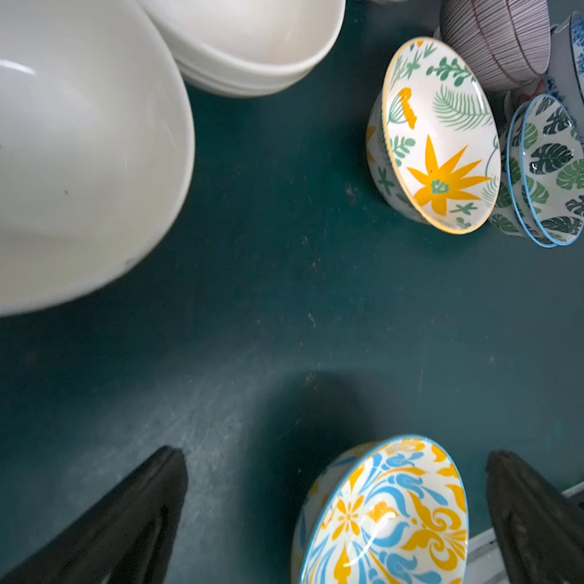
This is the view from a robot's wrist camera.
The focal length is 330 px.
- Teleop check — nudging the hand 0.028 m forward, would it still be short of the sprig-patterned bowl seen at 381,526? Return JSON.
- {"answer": true}
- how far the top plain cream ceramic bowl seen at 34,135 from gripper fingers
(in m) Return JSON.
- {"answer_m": 0.170}
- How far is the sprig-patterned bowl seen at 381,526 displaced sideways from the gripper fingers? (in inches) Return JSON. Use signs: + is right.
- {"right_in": 1.2}
